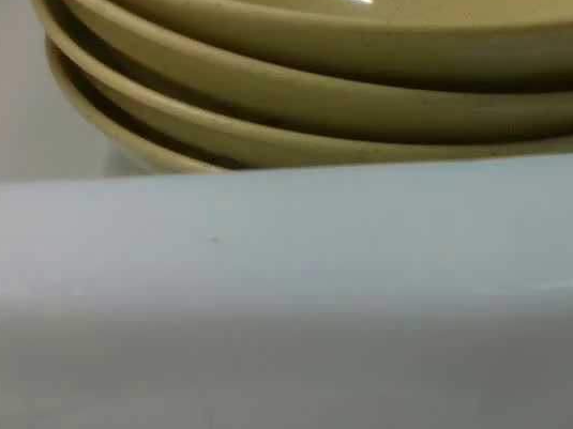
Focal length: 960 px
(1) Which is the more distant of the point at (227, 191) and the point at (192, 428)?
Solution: point at (192, 428)
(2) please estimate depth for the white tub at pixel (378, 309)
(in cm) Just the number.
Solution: 12.6
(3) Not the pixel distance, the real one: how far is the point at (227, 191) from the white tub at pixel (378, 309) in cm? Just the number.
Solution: 2.9
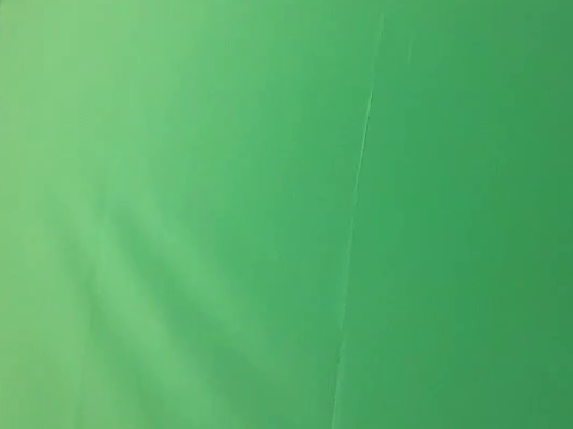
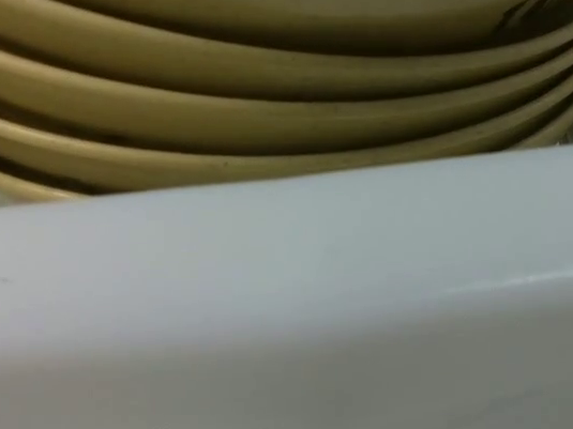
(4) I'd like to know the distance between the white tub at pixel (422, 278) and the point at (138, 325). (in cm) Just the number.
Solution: 3.6
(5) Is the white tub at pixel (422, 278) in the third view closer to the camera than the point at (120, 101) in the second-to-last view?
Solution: yes
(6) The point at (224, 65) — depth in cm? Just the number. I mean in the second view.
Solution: 71.2
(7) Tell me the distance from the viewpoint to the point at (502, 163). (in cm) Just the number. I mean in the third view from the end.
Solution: 14.1
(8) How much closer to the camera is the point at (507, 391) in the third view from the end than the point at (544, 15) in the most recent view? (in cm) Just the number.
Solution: 9.0
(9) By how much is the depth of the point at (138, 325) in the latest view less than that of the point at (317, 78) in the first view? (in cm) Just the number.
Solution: 8.5
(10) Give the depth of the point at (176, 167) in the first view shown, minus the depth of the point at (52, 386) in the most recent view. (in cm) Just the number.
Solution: 11.9
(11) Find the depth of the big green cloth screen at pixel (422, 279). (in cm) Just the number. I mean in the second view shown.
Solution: 63.1
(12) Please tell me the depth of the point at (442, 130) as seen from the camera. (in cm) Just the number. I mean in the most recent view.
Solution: 21.9
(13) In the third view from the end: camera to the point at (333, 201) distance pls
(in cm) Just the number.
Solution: 13.7
